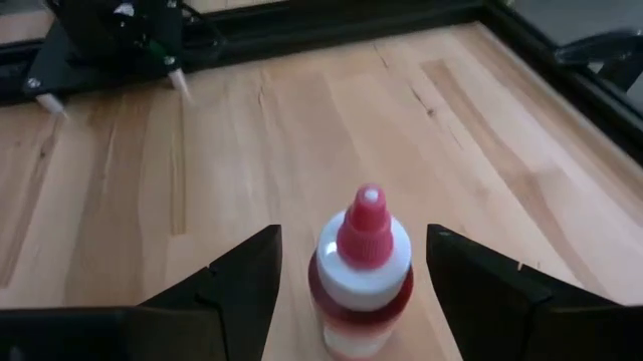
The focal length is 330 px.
How far is the red-capped food coloring bottle seen at 364,271 from the end of the gripper fingers? Answer: 0.024 metres
